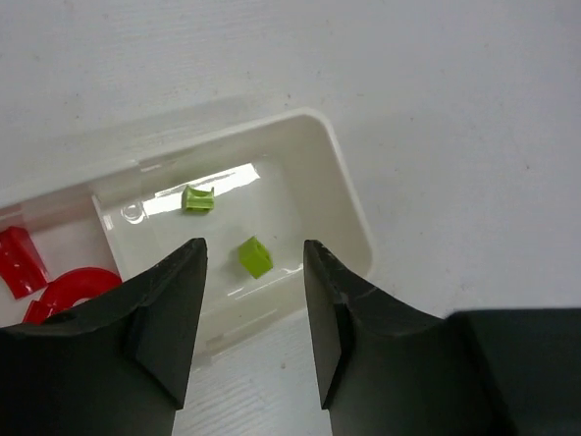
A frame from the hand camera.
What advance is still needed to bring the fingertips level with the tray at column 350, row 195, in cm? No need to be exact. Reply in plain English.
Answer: The approach-axis offset between the TCP and the tray at column 350, row 195 is 5 cm.
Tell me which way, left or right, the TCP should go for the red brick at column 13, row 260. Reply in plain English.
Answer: Relative to the end effector, the red brick at column 13, row 260 falls on the left.
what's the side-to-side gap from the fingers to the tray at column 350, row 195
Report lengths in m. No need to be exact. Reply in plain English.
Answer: I need to move sideways to line up with the tray at column 350, row 195, and the move is 0.05 m right.
